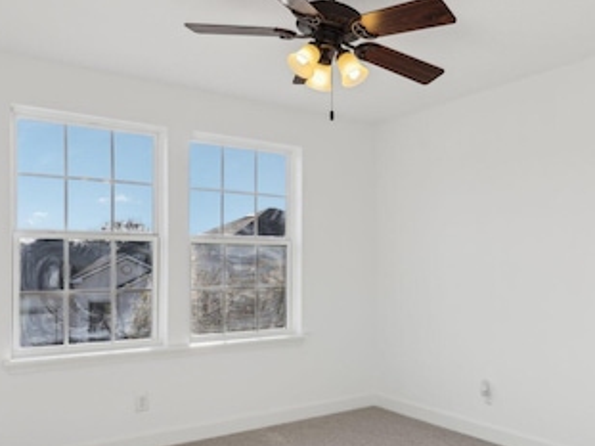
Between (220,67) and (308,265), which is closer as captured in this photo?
(220,67)

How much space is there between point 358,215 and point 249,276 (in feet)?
3.60

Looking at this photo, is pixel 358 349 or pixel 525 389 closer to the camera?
pixel 525 389

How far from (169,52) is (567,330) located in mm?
2947

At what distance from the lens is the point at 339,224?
5.13 metres

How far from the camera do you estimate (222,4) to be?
307cm

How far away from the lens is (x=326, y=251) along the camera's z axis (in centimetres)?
505

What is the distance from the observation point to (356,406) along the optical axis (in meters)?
5.04

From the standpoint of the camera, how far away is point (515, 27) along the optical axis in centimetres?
312

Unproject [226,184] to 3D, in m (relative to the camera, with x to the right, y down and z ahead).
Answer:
(-0.51, -0.28, 4.77)

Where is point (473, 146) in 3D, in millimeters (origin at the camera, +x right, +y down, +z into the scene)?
(1299, -562, 4323)

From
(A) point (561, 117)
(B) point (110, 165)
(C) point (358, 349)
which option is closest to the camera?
(A) point (561, 117)

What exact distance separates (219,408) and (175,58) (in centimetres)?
243

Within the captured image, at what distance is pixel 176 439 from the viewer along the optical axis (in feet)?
14.1

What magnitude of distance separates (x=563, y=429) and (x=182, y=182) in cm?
307

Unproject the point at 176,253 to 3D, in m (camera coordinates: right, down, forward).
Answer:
(-0.82, 0.23, 4.42)

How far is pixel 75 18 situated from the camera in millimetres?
3377

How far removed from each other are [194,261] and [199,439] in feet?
4.17

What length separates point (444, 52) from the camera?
11.6 feet

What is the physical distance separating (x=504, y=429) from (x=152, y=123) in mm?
3202

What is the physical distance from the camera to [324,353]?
4.97 metres

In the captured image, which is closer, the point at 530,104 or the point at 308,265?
the point at 530,104

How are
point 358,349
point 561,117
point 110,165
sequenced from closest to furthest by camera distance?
point 561,117 < point 110,165 < point 358,349
